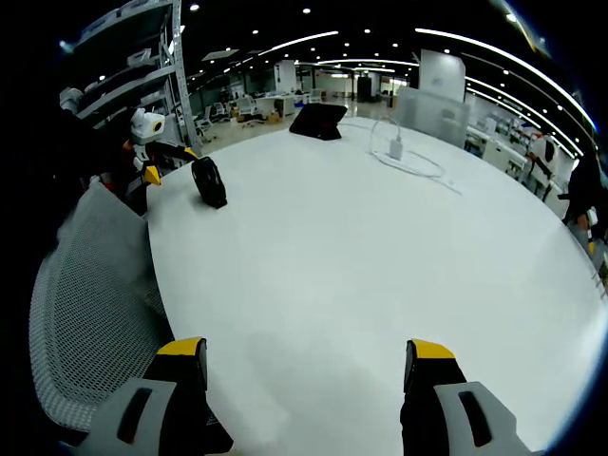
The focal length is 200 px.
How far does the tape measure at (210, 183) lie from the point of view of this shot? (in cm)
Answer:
Roughly 33.6 centimeters from the viewpoint.
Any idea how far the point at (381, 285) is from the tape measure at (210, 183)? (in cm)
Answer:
Straight line: 33.1 centimeters.
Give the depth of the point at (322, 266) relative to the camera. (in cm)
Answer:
Somewhere near 24.5 centimeters.
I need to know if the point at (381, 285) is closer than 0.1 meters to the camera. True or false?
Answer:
false
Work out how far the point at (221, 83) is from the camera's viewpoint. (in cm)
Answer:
The point at (221, 83) sits about 369.6 centimeters away.
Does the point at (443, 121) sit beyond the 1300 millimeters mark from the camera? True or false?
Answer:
false
